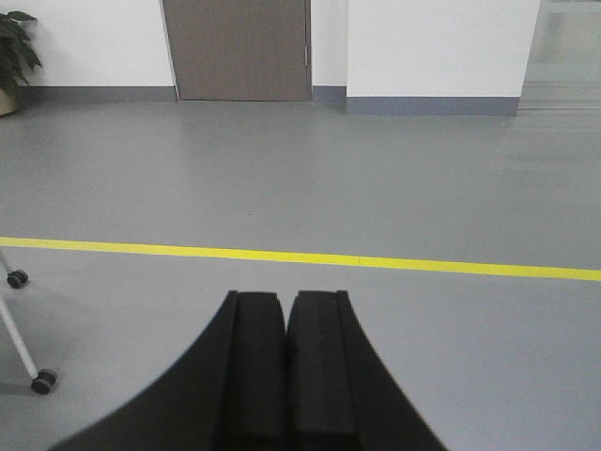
Give an estimate of the distance between point (x=177, y=105) and the white wall located at (x=432, y=48). I need it in meters. around 1.63 metres
Tell me how far into the scene the white wall located at (x=432, y=48) sits, measured from the camera. I need it in meters. around 2.53 metres
Point (x=216, y=427) is it farther from camera than point (x=312, y=26)? no
How far away does point (x=386, y=324) sit from the point where this was shot in meters? around 1.30 metres
